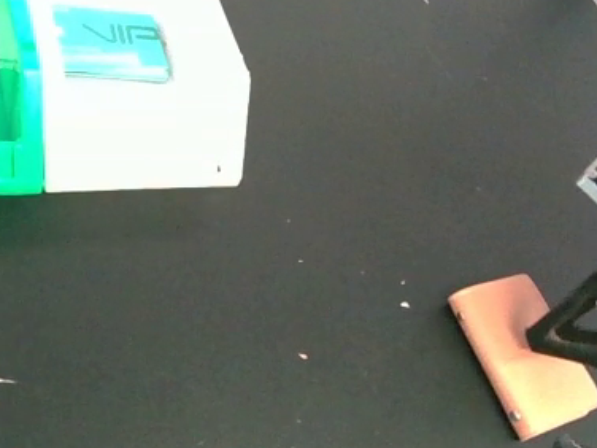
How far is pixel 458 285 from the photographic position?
460 millimetres

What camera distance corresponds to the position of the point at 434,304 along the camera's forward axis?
441mm

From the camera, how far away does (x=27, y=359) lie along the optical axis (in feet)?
1.011

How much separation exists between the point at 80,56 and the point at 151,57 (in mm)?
51

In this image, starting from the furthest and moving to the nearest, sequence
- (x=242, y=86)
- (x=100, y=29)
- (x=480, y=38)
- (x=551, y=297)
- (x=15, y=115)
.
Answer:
(x=480, y=38) → (x=551, y=297) → (x=100, y=29) → (x=242, y=86) → (x=15, y=115)

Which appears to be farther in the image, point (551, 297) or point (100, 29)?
point (551, 297)

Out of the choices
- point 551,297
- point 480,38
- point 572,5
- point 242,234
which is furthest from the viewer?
point 572,5

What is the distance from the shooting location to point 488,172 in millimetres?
548

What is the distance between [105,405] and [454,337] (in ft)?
0.785

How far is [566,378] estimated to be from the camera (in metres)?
0.428

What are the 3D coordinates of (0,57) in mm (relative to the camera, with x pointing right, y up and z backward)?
(-175, 97, -358)

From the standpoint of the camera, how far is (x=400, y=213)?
47.7 centimetres

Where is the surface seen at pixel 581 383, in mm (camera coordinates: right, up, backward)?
(193, -109, -432)

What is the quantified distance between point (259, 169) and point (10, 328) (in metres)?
0.203

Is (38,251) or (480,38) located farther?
(480,38)

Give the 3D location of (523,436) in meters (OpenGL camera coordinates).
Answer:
(0.144, -0.136, -0.401)

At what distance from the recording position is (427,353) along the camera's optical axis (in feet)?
1.358

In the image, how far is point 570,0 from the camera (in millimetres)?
810

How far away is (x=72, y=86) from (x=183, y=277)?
0.157m

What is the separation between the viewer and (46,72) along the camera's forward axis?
12.49 inches

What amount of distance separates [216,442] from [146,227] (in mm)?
137

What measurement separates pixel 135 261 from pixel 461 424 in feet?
0.745

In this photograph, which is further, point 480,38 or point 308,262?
point 480,38
